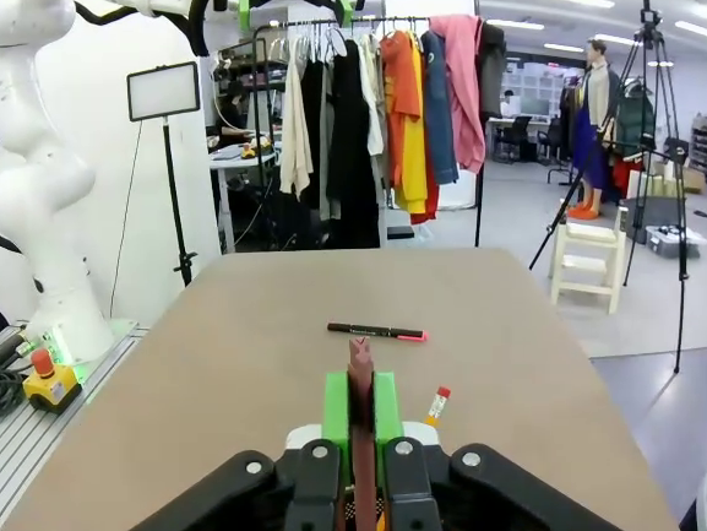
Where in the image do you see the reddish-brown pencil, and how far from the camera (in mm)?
[360,395], 140 mm

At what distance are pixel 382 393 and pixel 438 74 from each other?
173.8 cm

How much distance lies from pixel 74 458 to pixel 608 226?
4367 mm

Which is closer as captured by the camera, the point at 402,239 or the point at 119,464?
the point at 119,464

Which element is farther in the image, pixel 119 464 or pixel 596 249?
pixel 596 249

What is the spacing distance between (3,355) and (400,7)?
457.9 cm

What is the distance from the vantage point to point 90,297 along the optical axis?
2.474 feet

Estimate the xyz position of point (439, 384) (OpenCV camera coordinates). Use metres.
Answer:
(0.095, 0.132, 0.477)

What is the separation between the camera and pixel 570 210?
13.374ft

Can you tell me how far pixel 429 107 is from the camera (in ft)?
5.543

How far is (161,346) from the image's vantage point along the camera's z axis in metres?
0.572

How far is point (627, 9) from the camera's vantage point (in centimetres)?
394.9

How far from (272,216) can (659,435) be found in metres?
2.846

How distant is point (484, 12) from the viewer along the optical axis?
4.725 m

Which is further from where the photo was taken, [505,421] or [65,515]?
[505,421]

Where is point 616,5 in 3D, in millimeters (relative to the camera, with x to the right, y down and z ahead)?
(3097, -3097, 3958)

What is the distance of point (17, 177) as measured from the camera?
1.928ft

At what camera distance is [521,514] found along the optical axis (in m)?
0.084
